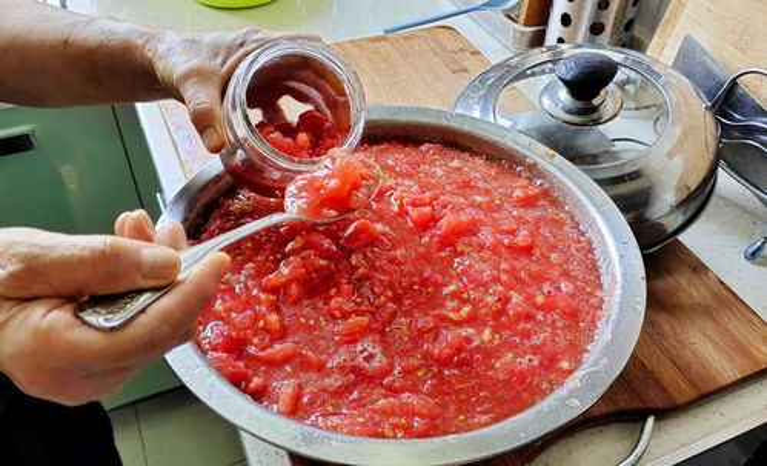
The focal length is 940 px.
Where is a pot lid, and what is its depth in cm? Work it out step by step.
Pixel: (575, 102)
Opposite edges: (466, 89), (669, 113)
Span in the image = √((669 - 466)² + (113 - 89)²) = 204 px
Real span ≈ 15.9 cm
Distance from the camera = focal length × real span / span in the image = 940 × 15.9 / 204 = 73.3 cm
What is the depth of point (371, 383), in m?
0.600
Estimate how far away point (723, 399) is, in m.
0.663
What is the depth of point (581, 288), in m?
0.650
